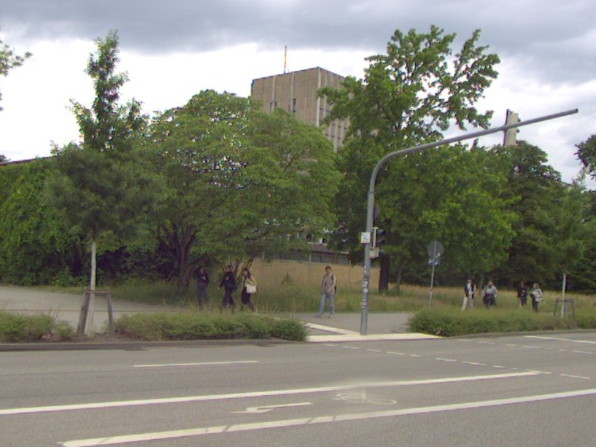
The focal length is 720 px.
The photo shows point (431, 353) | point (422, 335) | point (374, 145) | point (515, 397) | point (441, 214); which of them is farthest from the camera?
point (374, 145)

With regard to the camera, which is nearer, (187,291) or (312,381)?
(312,381)

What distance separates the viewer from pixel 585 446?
303 inches

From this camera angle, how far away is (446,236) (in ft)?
121

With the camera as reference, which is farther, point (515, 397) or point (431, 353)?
point (431, 353)

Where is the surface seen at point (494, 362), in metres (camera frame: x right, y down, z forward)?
(4.13, 2.88, 16.18)

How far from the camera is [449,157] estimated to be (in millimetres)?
37300

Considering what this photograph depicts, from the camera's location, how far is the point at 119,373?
11078 mm

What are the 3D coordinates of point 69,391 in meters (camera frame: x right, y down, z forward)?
(-3.04, 2.15, 9.15)

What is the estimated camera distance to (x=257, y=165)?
24010 mm

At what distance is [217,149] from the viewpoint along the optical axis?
23608 mm

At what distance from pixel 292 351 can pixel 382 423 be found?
26.8ft

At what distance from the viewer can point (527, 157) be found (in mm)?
54637

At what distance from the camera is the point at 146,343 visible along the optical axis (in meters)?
16.1

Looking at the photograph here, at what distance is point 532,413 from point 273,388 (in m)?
3.43

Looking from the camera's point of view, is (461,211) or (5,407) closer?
(5,407)

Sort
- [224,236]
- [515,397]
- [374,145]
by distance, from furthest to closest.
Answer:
[374,145] > [224,236] > [515,397]

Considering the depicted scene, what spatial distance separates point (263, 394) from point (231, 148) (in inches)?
603

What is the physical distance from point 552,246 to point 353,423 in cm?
2579

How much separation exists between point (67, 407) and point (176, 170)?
18421mm

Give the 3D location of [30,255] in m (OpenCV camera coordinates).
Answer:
(-12.55, 1.40, 32.24)

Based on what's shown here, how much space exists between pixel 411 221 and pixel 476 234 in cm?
308

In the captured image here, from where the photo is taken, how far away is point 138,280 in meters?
31.0
